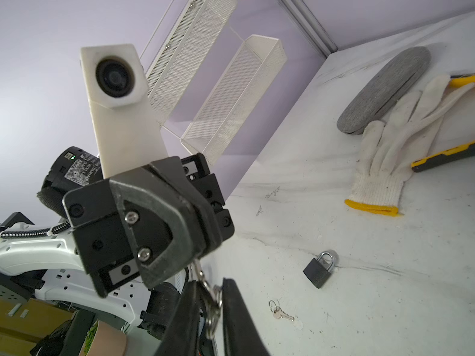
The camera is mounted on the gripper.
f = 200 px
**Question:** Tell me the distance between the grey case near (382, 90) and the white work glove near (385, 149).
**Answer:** Approximately 0.107 meters.

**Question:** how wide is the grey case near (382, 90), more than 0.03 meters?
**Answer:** Yes.

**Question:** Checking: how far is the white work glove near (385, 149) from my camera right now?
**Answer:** Approximately 0.307 meters.

